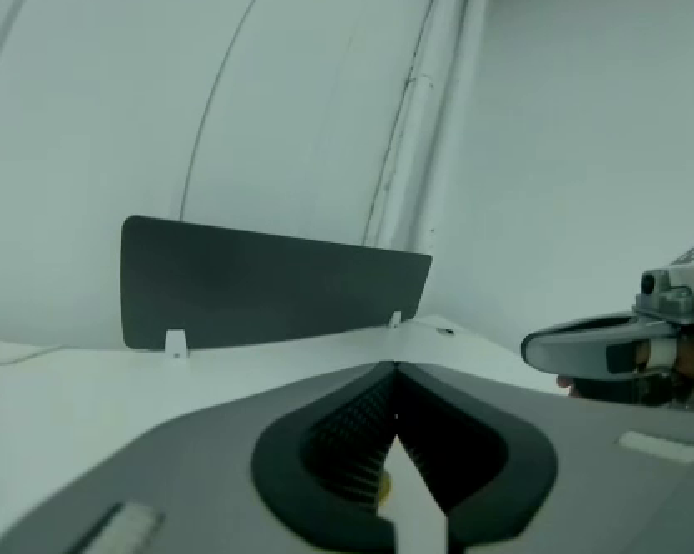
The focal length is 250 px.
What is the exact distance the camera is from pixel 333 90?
55.4cm

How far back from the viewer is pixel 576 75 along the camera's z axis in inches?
19.00

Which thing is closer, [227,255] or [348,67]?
[227,255]

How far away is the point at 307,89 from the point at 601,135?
931 mm

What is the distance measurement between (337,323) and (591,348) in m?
0.590

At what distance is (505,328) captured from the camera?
778mm

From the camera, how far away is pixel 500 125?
28.33 inches

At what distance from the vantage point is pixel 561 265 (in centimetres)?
62.6

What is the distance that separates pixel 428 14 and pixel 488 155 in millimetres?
597

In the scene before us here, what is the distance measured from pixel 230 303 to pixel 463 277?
2.547 ft

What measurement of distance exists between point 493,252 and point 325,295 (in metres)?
0.609

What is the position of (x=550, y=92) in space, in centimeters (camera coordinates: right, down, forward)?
(71.7, -66.0, 56.8)

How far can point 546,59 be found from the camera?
546mm

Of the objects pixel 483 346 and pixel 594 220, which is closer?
pixel 594 220

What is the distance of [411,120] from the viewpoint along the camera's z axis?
0.628 m

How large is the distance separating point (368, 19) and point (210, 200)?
2.211ft

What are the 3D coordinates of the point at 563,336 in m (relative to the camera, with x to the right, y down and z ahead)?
(0.143, 0.046, 0.132)

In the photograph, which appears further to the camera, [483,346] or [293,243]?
[483,346]

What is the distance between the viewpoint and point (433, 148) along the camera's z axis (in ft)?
2.671

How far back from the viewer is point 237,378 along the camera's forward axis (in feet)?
1.484

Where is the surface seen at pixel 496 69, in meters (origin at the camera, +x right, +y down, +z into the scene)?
(0.589, -0.850, 0.693)
